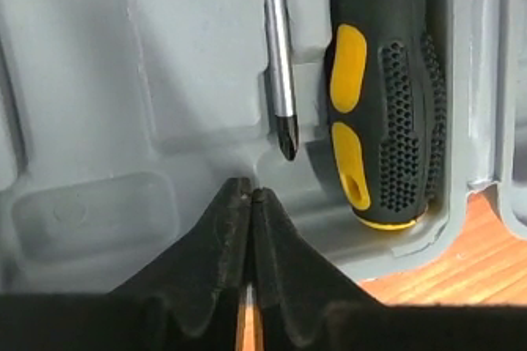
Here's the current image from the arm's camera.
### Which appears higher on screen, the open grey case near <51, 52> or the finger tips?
the open grey case near <51, 52>

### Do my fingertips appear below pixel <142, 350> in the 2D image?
no

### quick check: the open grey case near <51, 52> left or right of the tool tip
left

